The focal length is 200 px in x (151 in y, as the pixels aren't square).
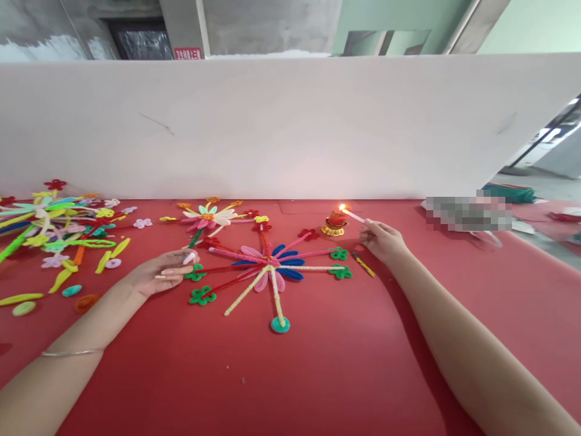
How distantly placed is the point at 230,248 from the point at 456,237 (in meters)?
0.525

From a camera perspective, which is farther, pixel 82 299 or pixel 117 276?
pixel 117 276

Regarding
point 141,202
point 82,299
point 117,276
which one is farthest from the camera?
point 141,202

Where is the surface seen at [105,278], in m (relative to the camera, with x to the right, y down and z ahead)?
(-0.349, 0.152, 0.316)

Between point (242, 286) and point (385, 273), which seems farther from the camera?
point (385, 273)

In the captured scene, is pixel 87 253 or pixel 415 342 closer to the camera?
pixel 415 342

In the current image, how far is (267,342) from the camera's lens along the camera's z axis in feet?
0.852

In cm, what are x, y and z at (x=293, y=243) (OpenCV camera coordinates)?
(0.5, 7.5, 44.2)

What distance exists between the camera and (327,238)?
1.562ft

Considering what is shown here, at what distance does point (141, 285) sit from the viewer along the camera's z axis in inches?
10.43

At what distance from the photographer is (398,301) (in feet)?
1.160

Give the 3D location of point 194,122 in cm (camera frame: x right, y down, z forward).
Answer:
(-26.2, -34.3, 50.2)

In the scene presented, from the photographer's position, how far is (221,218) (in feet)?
1.582

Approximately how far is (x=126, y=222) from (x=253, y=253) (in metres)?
0.366

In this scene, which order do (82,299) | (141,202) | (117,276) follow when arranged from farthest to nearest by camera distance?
(141,202) > (117,276) > (82,299)

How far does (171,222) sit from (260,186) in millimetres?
277

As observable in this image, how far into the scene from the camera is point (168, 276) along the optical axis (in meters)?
0.265

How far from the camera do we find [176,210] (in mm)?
514

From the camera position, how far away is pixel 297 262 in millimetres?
391

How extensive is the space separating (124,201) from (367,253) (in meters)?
0.715

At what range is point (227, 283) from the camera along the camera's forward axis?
33.1 centimetres

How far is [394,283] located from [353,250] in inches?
4.09

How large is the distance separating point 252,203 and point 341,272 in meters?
0.341
